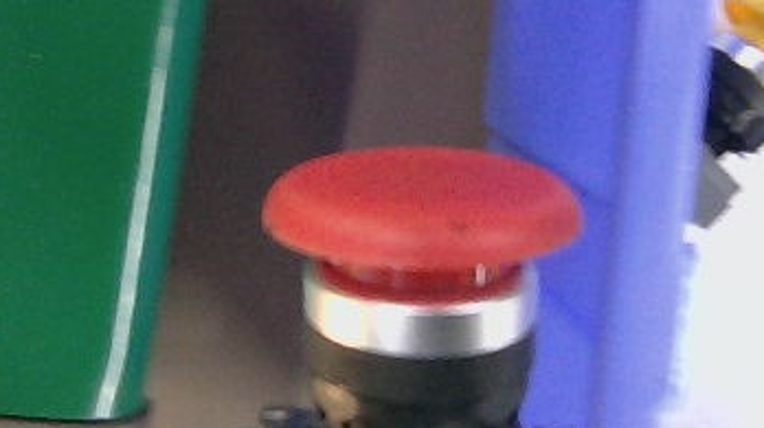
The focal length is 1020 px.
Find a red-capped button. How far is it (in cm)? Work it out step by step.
Pixel: (391, 209)
Edges: (264, 208), (578, 208)
Apparent size = 578 - 264 = 314 px
Real size ≈ 4.3 cm
Depth = focal length * real size / apparent size = 1020 * 4.3 / 314 = 14.0 cm
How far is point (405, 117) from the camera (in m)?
0.309
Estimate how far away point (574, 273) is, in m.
0.205
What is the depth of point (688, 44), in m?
0.169
